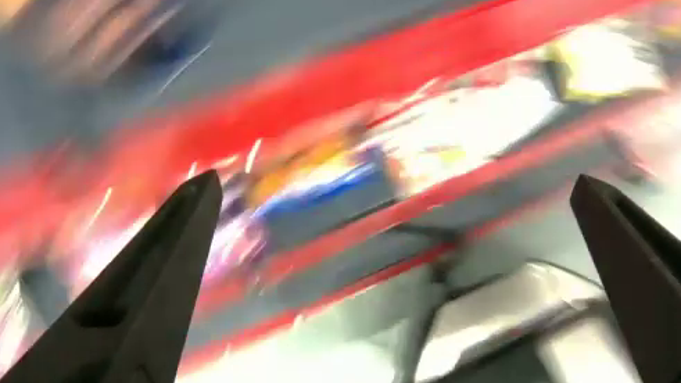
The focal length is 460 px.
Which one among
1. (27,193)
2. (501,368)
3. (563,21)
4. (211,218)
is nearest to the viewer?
(211,218)

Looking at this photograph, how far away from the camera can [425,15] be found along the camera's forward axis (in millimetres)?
235

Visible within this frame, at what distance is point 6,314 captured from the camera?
56.0 centimetres

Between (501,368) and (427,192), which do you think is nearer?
(501,368)

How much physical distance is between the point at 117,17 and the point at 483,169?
0.556 meters

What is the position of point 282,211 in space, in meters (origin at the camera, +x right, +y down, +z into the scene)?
(-0.077, 0.029, 0.610)

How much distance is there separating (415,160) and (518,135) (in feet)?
0.522

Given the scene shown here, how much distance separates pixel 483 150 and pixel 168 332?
0.602 meters

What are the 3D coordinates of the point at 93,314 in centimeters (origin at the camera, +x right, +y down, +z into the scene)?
(-4.4, 2.2, 8.1)

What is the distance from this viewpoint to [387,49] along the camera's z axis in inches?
9.24

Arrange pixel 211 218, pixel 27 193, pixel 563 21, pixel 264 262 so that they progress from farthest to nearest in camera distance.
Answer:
pixel 264 262, pixel 563 21, pixel 27 193, pixel 211 218

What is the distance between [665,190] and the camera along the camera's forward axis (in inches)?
42.05

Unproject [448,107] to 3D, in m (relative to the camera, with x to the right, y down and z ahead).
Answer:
(0.151, -0.115, 0.635)

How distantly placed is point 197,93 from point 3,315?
0.514 m

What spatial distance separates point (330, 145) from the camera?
62.7 cm

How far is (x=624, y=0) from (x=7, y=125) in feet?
1.119

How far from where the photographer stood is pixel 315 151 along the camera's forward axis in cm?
62.2

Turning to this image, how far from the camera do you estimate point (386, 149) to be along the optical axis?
62.8cm

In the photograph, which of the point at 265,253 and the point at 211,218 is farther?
the point at 265,253

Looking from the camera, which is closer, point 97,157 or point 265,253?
point 97,157

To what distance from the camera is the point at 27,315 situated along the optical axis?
56.7cm

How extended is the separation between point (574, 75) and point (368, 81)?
55.2cm

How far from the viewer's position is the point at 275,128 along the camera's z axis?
0.792ft
